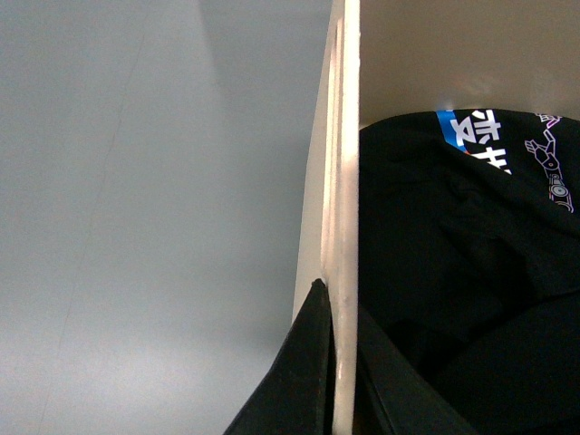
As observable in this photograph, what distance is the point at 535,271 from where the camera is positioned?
0.235 m

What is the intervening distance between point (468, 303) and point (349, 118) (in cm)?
20.6

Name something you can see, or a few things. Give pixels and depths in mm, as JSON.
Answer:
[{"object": "hamper", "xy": [344, 181], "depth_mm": 75}]

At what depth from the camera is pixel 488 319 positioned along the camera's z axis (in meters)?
0.234

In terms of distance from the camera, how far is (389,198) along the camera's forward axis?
0.269 m

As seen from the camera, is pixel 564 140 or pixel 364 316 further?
pixel 564 140

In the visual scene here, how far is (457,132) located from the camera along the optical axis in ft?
0.896

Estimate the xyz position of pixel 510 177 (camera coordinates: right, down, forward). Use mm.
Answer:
(160, -33, 260)

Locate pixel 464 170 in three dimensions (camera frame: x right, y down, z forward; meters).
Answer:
(0.129, -0.038, 0.266)

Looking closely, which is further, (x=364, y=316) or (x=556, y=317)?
(x=556, y=317)

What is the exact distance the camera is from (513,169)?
0.873 feet

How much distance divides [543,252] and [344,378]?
0.241 metres

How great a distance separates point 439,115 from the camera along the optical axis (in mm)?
277

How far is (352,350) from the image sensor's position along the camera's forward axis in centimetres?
6.8

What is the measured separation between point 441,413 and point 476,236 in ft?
0.713

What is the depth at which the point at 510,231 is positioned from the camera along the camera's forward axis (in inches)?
9.80

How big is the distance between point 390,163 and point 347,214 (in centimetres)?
21.2
